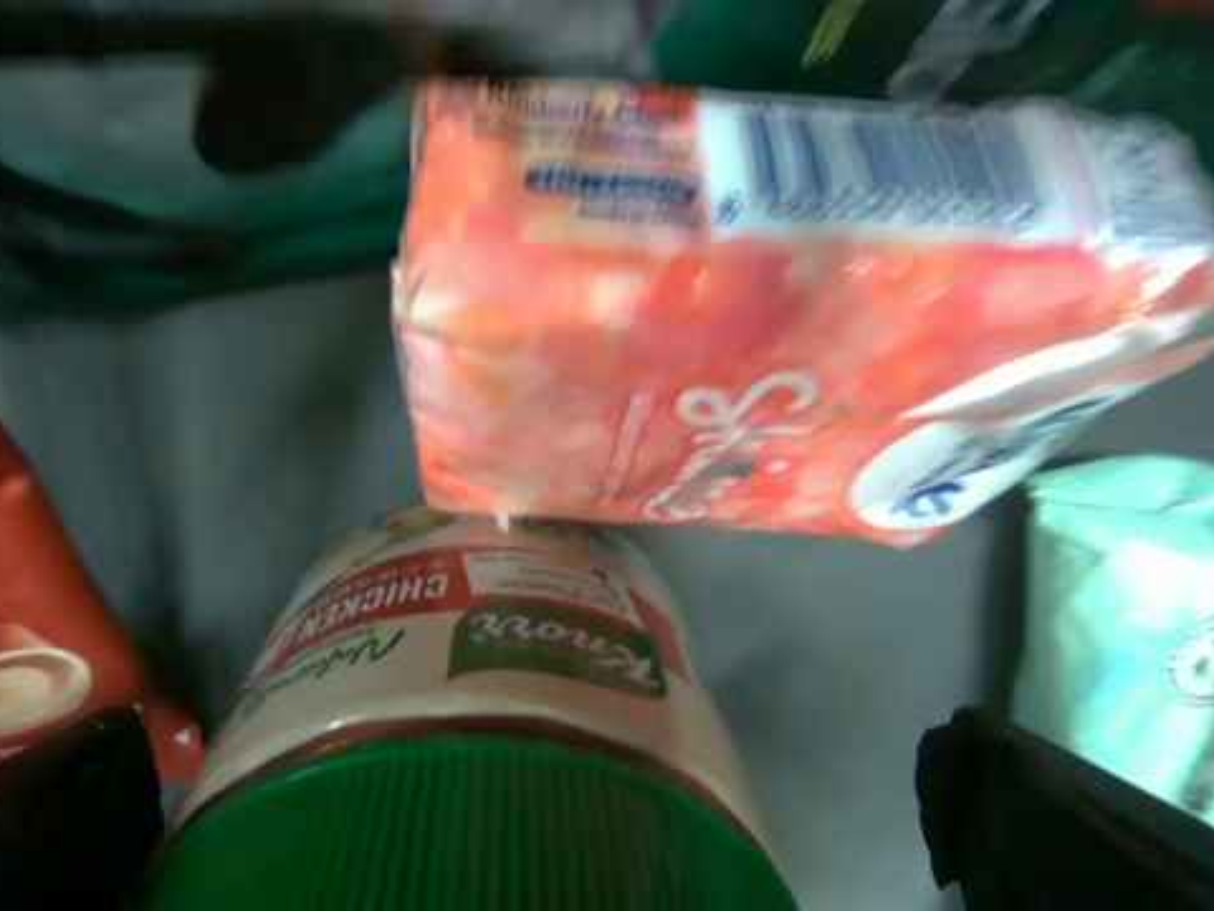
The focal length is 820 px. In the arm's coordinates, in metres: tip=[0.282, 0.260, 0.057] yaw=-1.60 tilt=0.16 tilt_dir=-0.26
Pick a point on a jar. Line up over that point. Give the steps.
Jar: at (474, 757)
Spot straight below the gripper: (537, 594)
Offset right in the picture: about -0.006 m
Offset up in the picture: about 0.017 m, ignoring height (the point only appears below the landing spot because of the viewpoint)
Picture right, in the arm's axes = (cos(yaw), sin(yaw)) = (cos(-1.60), sin(-1.60)) = (-0.029, -1.000)
Picture up, in the arm's axes = (-sin(yaw), cos(yaw)) = (1.000, -0.029)
Move = offset right * picture right + offset up * picture up = -0.006 * (-0.029, -1.000) + 0.017 * (1.000, -0.029) = (0.017, 0.006) m
Goal = tip + move = (0.282, 0.260) + (0.017, 0.006) = (0.299, 0.266) m
Length of the move = sqrt(0.017^2 + 0.006^2) = 0.018 m
Already lined up (within 0.02 m)? 0.018 < 0.02, so yes
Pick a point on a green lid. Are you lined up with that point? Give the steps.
Green lid: at (443, 821)
Spot straight below the gripper: (537, 594)
Offset right in the picture: about -0.008 m
Offset up in the picture: about 0.015 m, ignoring height (the point only appears below the landing spot because of the viewpoint)
Picture right, in the arm's axes = (cos(yaw), sin(yaw)) = (cos(-1.60), sin(-1.60)) = (-0.029, -1.000)
Picture up, in the arm's axes = (-sin(yaw), cos(yaw)) = (1.000, -0.029)
Move = offset right * picture right + offset up * picture up = -0.008 * (-0.029, -1.000) + 0.015 * (1.000, -0.029) = (0.015, 0.008) m
Goal = tip + move = (0.282, 0.260) + (0.015, 0.008) = (0.297, 0.268) m
Length of the move = sqrt(0.015^2 + 0.008^2) = 0.017 m
Lined up (within 0.02 m)? 0.017 < 0.02, so yes
